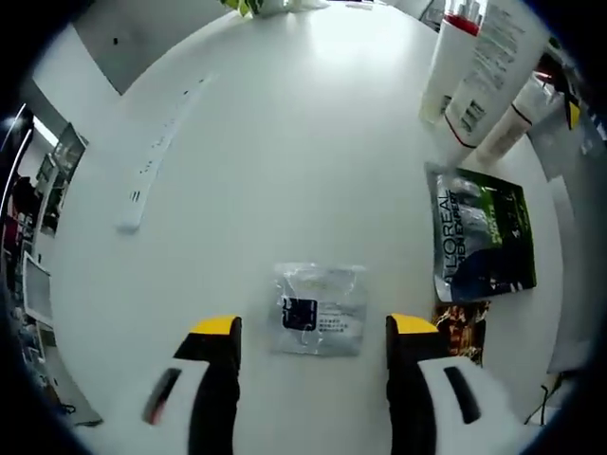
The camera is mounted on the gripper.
**the camera and the bronze sachet at (x=461, y=328) more than 2.1 inches apart? True or false?**
true

**the camera and the white table at (x=285, y=142) more than 4 inches apart? True or false?**
true

**the camera and pixel (x=157, y=253) more than 3 inches apart? True or false?**
true

**the camera and pixel (x=175, y=312) more than 8.9 inches apart? True or false?**
false

**the camera and pixel (x=242, y=340) more than 2 inches apart? True or false?**
true

**the camera and pixel (x=464, y=332) more than 2.8 inches apart? True or false?**
true

**Is pixel (x=408, y=85) more distant from the camera than 17 inches? True or false?**
false

